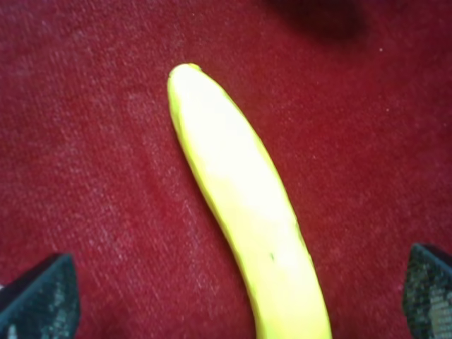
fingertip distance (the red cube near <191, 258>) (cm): not found
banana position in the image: <240, 205>
